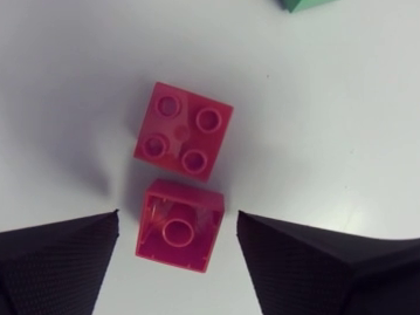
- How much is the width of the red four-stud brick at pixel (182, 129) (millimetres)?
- Just about 31 millimetres.
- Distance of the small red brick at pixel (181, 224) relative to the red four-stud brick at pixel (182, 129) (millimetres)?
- Roughly 40 millimetres in a straight line.
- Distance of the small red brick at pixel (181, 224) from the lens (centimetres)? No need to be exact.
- Depth: 11 centimetres.
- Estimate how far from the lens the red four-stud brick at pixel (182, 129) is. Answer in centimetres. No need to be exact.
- 10 centimetres, roughly.
